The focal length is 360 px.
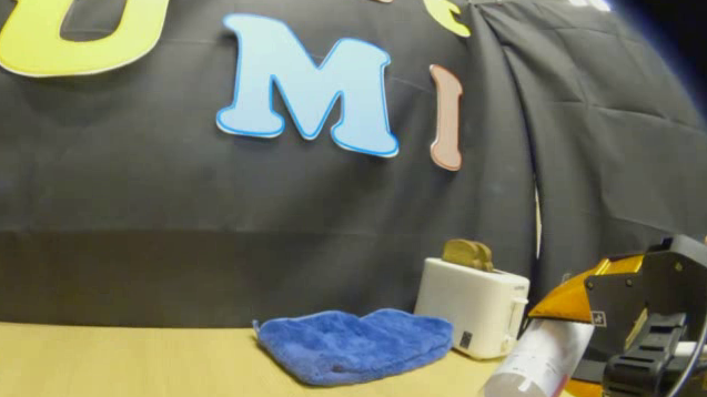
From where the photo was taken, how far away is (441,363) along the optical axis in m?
0.57

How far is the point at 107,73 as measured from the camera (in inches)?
18.72

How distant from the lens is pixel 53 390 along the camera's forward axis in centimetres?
22.6

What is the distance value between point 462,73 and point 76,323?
1212 mm

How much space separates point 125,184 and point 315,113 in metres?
0.38

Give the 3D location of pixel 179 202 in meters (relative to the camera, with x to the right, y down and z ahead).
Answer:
(-0.280, -0.001, 0.531)

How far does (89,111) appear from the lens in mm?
455

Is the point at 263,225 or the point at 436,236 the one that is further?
the point at 436,236

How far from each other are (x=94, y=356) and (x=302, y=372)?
0.30 m

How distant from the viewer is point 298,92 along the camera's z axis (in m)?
0.67

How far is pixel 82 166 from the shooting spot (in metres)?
0.44

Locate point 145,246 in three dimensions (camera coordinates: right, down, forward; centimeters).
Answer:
(-33.1, 7.8, 49.4)

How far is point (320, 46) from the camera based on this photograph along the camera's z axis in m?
0.73

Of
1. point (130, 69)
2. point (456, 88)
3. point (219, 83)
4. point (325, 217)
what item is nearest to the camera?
point (130, 69)

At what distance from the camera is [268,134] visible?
0.63 meters

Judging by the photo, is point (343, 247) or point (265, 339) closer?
point (265, 339)

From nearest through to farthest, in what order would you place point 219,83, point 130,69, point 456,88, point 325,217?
point 130,69, point 219,83, point 325,217, point 456,88

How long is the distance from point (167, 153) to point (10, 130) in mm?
278

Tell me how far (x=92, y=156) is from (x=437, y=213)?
75.0cm

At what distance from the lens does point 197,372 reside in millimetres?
375

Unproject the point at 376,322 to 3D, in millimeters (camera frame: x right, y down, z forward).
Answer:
(56, 266, 664)

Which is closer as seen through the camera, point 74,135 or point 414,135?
point 74,135

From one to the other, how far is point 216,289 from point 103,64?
497mm
